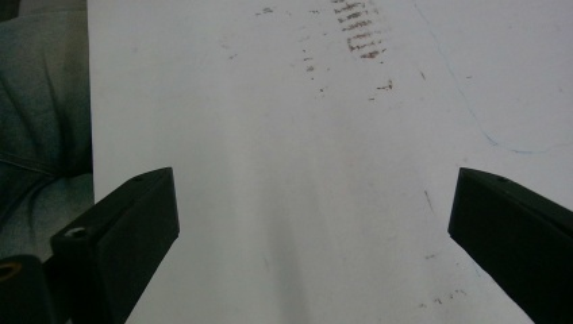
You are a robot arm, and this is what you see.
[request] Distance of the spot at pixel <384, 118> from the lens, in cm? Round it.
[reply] 23 cm.
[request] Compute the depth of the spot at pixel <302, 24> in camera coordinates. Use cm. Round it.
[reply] 26 cm.
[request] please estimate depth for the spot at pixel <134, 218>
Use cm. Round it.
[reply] 7 cm.
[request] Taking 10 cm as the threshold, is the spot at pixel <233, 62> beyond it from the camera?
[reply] Yep.
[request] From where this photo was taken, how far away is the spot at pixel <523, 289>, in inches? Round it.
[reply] 3 in.
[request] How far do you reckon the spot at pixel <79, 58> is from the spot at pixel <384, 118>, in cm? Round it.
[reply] 40 cm.
